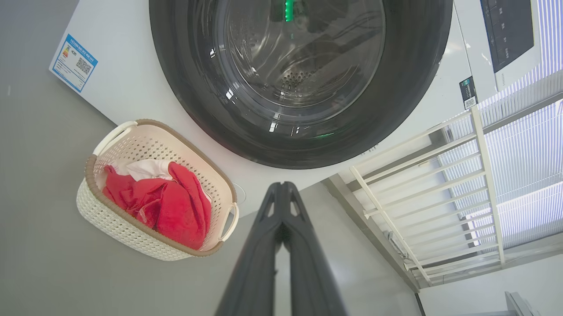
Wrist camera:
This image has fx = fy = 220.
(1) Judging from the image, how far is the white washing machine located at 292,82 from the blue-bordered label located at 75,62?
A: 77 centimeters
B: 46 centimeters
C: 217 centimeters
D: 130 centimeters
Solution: B
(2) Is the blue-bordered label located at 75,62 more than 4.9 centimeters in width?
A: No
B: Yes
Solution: B
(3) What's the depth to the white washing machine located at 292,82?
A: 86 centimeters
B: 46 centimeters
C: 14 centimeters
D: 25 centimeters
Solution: B
